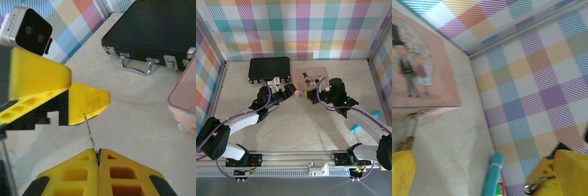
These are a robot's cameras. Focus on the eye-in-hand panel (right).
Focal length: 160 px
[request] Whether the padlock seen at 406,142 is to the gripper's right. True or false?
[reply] False
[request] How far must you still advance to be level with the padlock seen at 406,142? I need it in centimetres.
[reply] 14.7
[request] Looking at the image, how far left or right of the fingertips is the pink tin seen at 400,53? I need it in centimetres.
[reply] left 12.7
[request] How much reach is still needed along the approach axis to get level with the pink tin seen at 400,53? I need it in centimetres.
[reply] 18.1
